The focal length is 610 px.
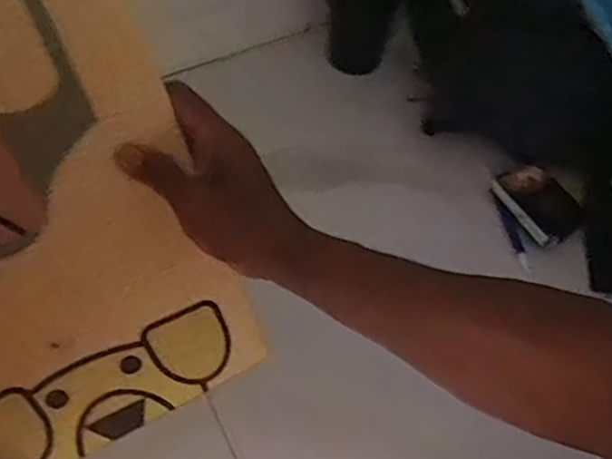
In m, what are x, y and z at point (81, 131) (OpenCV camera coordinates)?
(-0.130, -0.057, 0.359)

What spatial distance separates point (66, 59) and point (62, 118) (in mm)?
36

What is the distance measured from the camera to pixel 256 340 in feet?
1.663

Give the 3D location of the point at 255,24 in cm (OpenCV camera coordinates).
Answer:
(-6.1, -24.4, 73.6)

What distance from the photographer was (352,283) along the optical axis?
14.98 inches

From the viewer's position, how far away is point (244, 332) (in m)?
0.499

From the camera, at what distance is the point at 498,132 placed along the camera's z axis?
66.4 cm

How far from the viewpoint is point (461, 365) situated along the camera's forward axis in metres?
0.369

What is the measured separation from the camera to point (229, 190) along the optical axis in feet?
1.241

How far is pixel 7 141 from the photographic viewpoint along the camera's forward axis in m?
0.354

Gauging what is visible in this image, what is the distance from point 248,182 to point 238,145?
0.024m

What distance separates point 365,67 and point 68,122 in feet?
1.520

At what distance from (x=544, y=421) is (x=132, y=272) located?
0.285 metres

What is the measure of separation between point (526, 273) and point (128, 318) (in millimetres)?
409

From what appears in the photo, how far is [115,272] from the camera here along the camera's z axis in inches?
16.94

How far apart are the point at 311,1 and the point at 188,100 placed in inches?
16.25

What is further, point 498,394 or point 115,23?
point 115,23

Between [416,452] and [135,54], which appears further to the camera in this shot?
[416,452]

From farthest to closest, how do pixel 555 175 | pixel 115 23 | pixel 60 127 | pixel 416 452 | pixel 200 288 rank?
pixel 416 452 > pixel 115 23 > pixel 555 175 > pixel 200 288 > pixel 60 127

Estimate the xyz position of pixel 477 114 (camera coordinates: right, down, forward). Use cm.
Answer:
(18.6, -12.5, 66.4)

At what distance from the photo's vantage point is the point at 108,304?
0.443 m

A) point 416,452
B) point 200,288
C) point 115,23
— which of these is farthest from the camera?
point 416,452

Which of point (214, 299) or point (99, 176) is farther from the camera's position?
point (214, 299)
